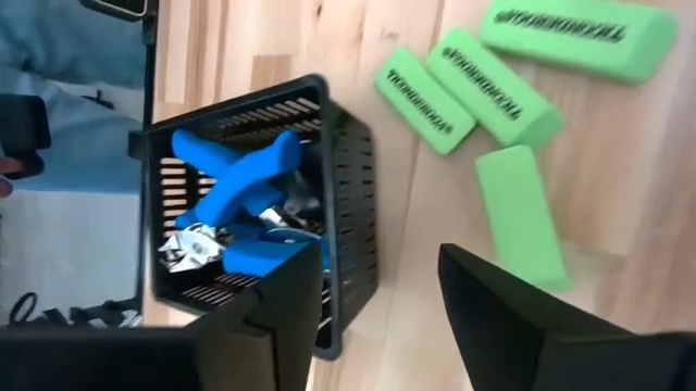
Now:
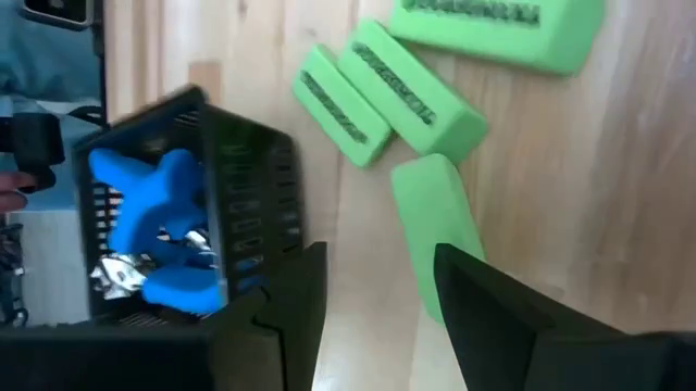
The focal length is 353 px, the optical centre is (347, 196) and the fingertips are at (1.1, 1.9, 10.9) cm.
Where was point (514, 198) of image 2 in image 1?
[585, 182]
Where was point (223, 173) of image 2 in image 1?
[334, 154]
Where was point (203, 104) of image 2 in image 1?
[325, 92]
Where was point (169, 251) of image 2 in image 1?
[242, 227]
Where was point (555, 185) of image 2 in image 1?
[622, 171]
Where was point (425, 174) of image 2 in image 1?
[512, 163]
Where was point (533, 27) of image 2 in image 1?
[616, 43]
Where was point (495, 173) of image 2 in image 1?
[569, 161]
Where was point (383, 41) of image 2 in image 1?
[472, 48]
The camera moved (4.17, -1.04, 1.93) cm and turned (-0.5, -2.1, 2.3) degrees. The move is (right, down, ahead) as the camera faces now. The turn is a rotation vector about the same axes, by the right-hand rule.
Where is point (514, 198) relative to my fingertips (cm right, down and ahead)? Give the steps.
Same point in image 1: (585, 182)
Lens distortion: small
Without the rotation = (585, 182) rotated by (0.5, 2.1, -2.3) degrees = (604, 168)
Parallax in x = 604 − 514 = 90 px
Pixels from centre = 604 − 347 = 257 px
Depth = (focal length × move right − pixels from centre × move ahead) ÷ parallax = (353 × 4.17 − 257 × 1.93) ÷ 90 = (1472.01 − 496.01) ÷ 90 = 976 ÷ 90 = 10.8 cm
Right of the camera = (x − centre x) × depth ÷ focal length = (514 − 347) × 10.8 ÷ 353 = 5.1 cm
Down from the camera = (y − centre y) × depth ÷ focal length = (198 − 196) × 10.8 ÷ 353 = 0.1 cm
Offset = (right, down, depth) − fingertips = (5.1, 0.1, 10.8) − (1.1, 1.9, 10.9) = (4.0, -1.8, -0.1) cm
Between the fingers? maybe
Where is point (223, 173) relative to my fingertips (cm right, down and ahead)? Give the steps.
Same point in image 1: (334, 154)
Lens distortion: small
Without the rotation = (334, 154) rotated by (0.5, 2.1, -2.3) degrees = (345, 151)
Parallax in x = 345 − 223 = 122 px
Pixels from centre = 345 − 347 = -2 px
Depth = (focal length × move right − pixels from centre × move ahead) ÷ parallax = (353 × 4.17 − (-2) × 1.93) ÷ 122 = (1472.01 − (-3.86)) ÷ 122 = 1475.87 ÷ 122 = 12.1 cm
Right of the camera = (x − centre x) × depth ÷ focal length = (223 − 347) × 12.1 ÷ 353 = -4.3 cm
Down from the camera = (y − centre y) × depth ÷ focal length = (173 − 196) × 12.1 ÷ 353 = -0.8 cm
Offset = (right, down, depth) − fingertips = (-4.3, -0.8, 12.1) − (1.1, 1.9, 10.9) = (-5.4, -2.7, 1.2) cm
Between the fingers? no
